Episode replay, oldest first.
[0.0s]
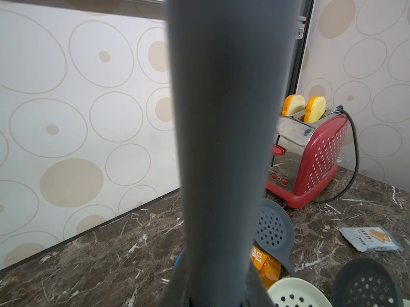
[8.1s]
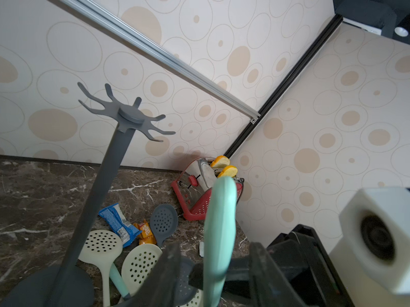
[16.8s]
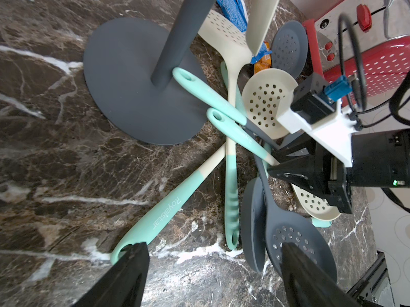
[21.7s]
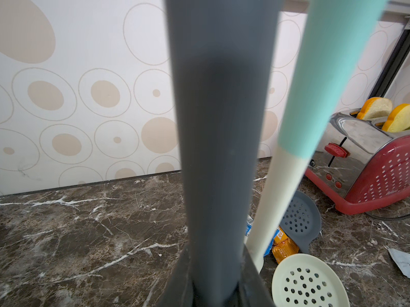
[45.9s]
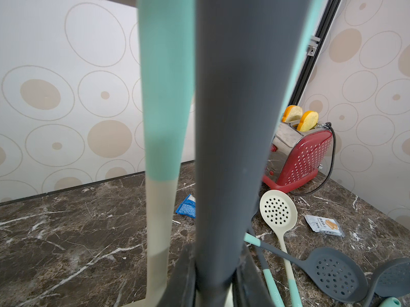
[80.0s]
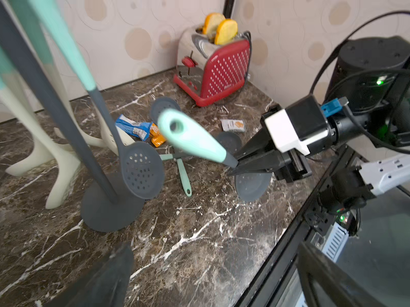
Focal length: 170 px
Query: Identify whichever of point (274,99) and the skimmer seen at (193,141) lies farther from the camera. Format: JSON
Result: {"estimate": "point (274,99)"}
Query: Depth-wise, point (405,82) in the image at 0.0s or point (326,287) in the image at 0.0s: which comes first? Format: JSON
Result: {"estimate": "point (326,287) in the image at 0.0s"}
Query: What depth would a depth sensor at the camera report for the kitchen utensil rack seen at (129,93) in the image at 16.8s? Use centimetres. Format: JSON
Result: {"estimate_cm": 17.9}
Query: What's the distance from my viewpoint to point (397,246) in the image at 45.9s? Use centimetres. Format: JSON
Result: {"estimate_cm": 44.4}
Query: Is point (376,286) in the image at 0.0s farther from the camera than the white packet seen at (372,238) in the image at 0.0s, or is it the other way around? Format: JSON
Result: {"estimate": "white packet seen at (372,238) in the image at 0.0s"}
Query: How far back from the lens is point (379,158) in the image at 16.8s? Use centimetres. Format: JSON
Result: {"estimate_cm": 16.1}
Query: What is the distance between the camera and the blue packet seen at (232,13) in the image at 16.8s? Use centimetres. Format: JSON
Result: {"estimate_cm": 28.0}
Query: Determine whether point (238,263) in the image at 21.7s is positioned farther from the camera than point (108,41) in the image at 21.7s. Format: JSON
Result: {"estimate": false}
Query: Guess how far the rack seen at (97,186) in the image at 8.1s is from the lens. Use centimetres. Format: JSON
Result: {"estimate_cm": 22.2}
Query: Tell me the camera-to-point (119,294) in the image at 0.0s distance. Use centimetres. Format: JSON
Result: {"estimate_cm": 28.2}
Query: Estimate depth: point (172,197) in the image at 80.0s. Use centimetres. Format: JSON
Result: {"estimate_cm": 45.7}
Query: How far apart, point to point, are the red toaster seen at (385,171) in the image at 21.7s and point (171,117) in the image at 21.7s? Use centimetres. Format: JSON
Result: {"estimate_cm": 50.4}
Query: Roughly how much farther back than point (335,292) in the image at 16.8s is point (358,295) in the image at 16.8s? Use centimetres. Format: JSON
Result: {"estimate_cm": 31.7}
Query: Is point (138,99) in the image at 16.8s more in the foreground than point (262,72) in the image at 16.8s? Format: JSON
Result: {"estimate": true}
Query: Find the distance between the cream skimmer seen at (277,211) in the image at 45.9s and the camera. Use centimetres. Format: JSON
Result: {"estimate_cm": 46.2}
